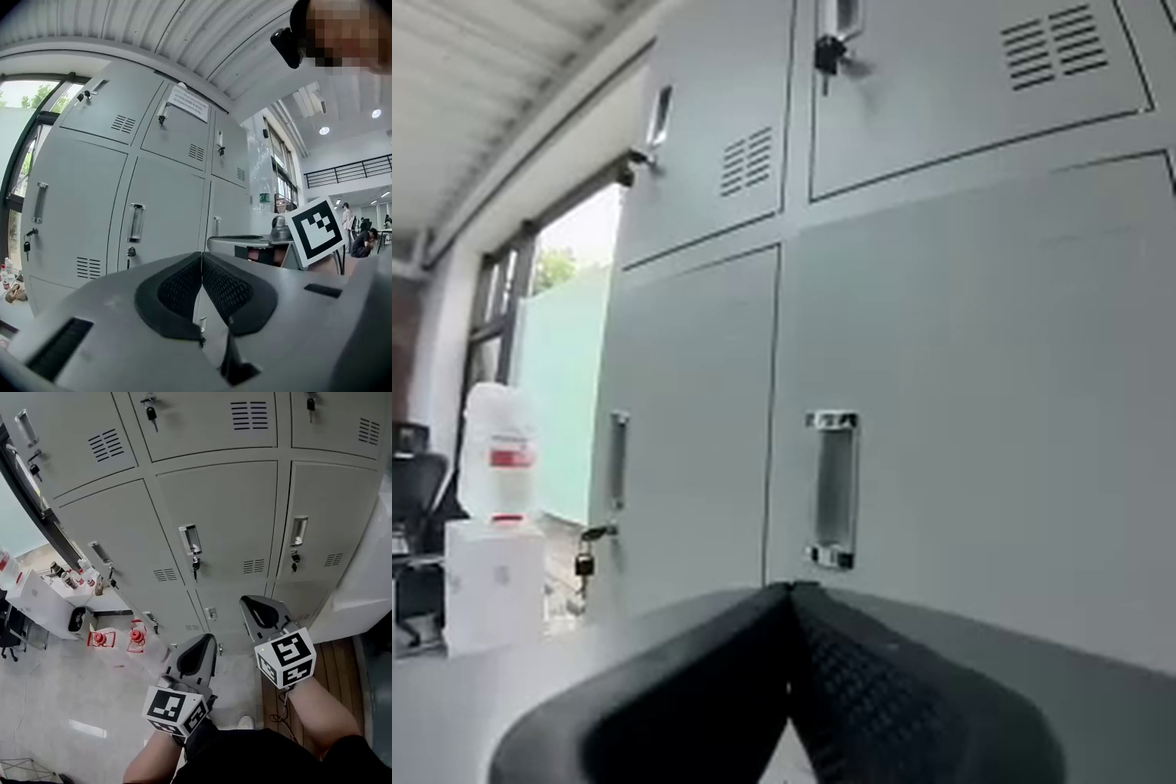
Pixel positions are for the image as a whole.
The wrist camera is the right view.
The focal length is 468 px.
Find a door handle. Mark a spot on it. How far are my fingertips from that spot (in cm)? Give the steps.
Where the fingertips would meet: at (770, 569), depth ≈ 10.7 cm
Door handle: at (828, 492), depth ≈ 32.2 cm
Ahead = object depth − fingertip depth = 32.2 − 10.7 = 21.5 cm
Right of the fingertips ≈ 2.8 cm
Down from the fingertips ≈ 4.9 cm
Distance = √(ahead² + right² + down²) = √(21.5² + 2.8² + 4.9²) = 22.2 cm
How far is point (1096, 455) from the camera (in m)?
0.224
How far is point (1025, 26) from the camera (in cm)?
28.7
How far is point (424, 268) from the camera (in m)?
3.366
